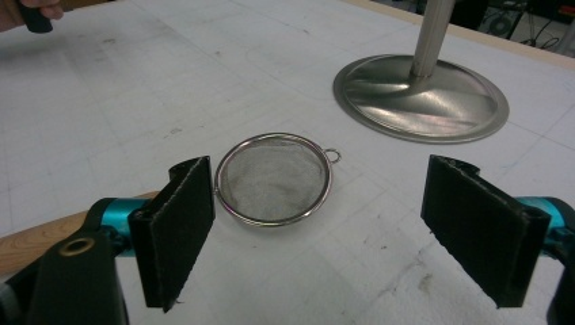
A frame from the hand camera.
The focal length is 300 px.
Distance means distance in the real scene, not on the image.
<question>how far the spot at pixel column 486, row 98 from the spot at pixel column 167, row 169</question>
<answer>About 0.258 m</answer>
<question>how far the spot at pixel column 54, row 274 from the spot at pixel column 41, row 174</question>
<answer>About 0.203 m</answer>
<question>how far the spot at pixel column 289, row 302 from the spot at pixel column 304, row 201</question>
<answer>About 0.061 m</answer>
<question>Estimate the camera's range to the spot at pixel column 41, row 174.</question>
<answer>About 0.206 m</answer>
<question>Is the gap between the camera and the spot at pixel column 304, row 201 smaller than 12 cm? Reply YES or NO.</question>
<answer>NO</answer>
